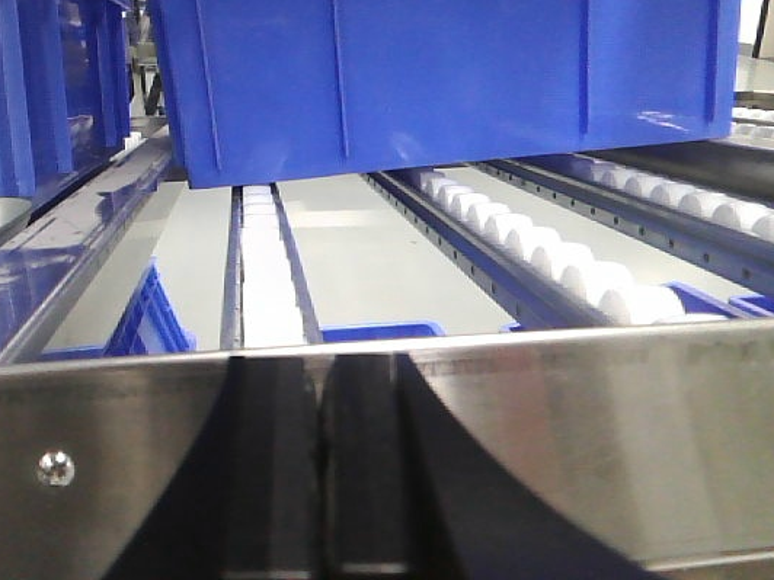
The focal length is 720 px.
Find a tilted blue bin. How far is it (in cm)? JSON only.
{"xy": [457, 44], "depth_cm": 54.8}
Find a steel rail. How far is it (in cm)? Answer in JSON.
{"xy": [22, 451], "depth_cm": 16.6}
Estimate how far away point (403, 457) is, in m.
0.085
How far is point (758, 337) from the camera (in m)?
0.176
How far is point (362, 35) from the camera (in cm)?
54.0
